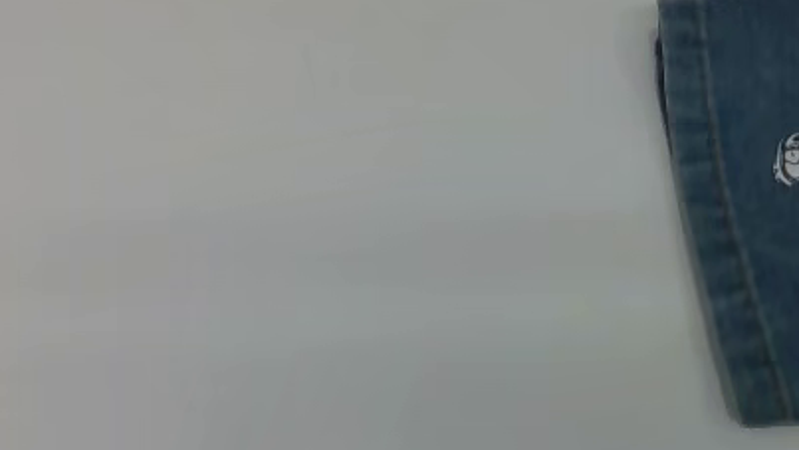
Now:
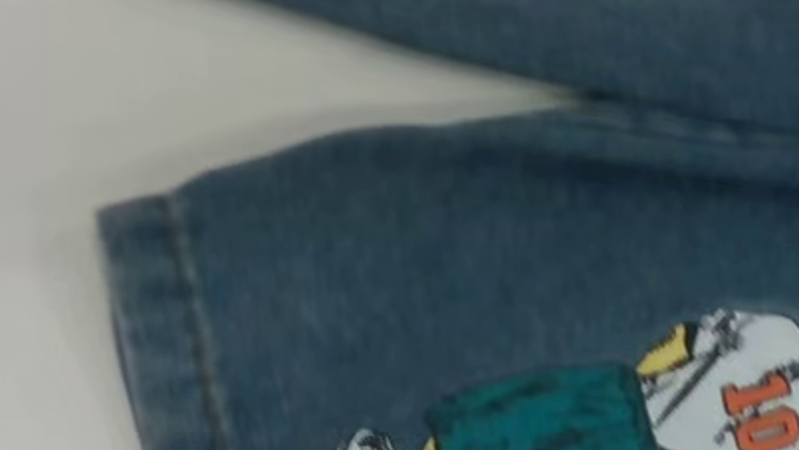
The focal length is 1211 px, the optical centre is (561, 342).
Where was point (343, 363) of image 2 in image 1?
[787, 97]
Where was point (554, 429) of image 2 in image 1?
out of view
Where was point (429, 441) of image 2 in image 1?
out of view
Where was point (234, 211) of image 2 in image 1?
[729, 13]
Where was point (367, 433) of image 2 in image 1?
[798, 134]
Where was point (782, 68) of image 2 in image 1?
out of view
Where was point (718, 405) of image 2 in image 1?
out of view
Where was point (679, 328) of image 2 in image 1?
out of view
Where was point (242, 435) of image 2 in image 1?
[722, 126]
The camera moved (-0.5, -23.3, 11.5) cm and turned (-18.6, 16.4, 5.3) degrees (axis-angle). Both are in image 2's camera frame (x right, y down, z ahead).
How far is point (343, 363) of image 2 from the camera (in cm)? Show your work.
Same point in image 1: (787, 97)
Lens distortion: small
Corrected for the turn = (787, 97) rotated by (18.6, -16.4, -5.3) degrees = (395, -361)
Disparity in y = -361 - 363 = -724 px
Pixels from centre = -361 - 342 = -703 px
Depth = (focal length · move down - pixels from centre · move ahead) / disparity = (1211 · (-23.3) - (-703) · 11.5) / (-724) = (-28216.3 - (-8084.5)) / (-724) = -20131.8 / (-724) = 27.8 cm
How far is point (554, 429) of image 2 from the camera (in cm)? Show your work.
Same point in image 1: out of view, so can't triangulate
Depth by eye ≈ 28.7 cm
